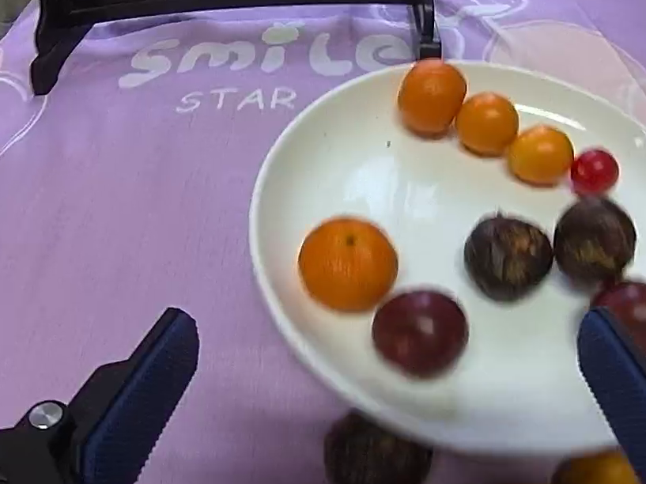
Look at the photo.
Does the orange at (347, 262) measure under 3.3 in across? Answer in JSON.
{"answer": true}

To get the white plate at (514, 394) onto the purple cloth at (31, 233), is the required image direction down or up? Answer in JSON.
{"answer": "up"}

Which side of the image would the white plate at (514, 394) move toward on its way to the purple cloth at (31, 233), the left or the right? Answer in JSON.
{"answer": "left"}

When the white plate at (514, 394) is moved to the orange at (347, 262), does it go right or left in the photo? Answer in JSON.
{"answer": "left"}

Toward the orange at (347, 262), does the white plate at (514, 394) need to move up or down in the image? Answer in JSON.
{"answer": "up"}

